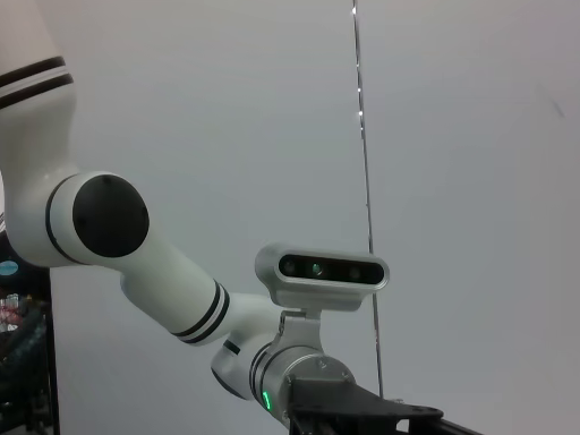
Point (522,97) sits eight hundred forty-five millimetres from the camera.
Point (202,384) sits eight hundred thirty-one millimetres from the camera.
Point (325,155) sits eight hundred thirty-nine millimetres from the camera.
